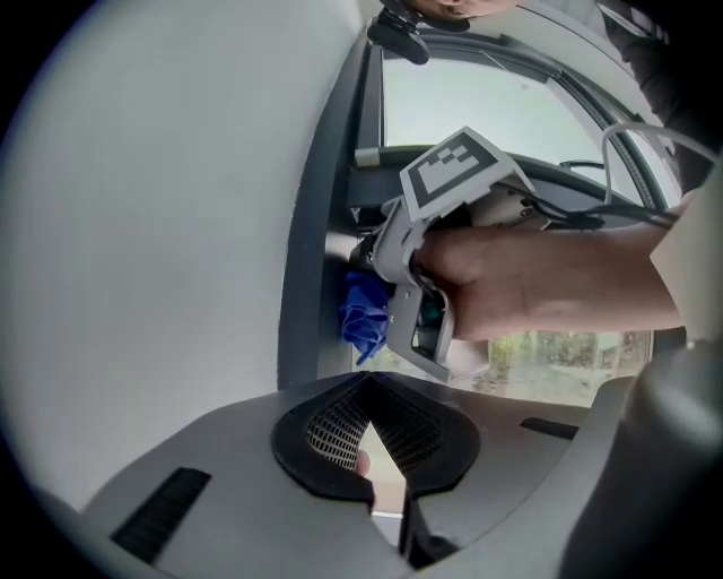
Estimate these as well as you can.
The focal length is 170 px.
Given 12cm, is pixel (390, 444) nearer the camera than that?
yes

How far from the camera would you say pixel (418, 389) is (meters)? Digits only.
0.063

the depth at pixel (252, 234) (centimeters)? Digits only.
13.5

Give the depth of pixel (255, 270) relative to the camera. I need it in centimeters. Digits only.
14.0

